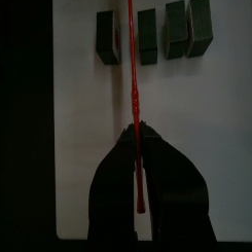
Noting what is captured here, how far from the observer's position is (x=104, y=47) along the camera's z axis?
0.166 m

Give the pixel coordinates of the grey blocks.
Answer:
(167, 29)

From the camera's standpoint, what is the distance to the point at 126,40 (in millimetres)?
201

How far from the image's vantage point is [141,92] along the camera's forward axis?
0.194m

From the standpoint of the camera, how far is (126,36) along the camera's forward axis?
20.1 cm

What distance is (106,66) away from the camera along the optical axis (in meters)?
0.204

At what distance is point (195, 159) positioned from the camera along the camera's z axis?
0.182 meters

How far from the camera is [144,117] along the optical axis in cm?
19.2
